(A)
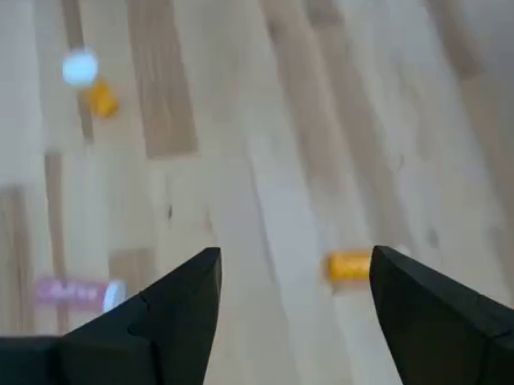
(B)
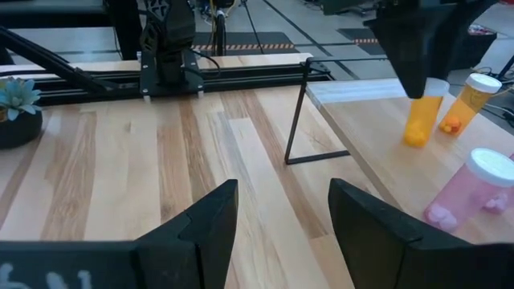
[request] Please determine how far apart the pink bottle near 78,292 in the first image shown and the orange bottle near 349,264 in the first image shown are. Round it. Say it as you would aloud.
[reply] Twenty-two centimetres.
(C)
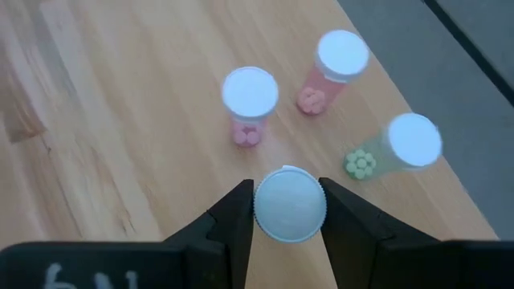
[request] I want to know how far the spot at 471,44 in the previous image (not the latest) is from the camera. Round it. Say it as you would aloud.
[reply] Two hundred sixty-seven centimetres.
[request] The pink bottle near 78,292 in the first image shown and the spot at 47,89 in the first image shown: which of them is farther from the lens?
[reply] The spot at 47,89 in the first image shown.
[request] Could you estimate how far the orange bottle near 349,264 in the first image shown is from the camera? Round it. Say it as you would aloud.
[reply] Thirty centimetres.
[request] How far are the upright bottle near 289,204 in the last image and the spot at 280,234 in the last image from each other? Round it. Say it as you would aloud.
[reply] One centimetre.
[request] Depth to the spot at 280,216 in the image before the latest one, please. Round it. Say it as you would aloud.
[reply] Thirty-six centimetres.
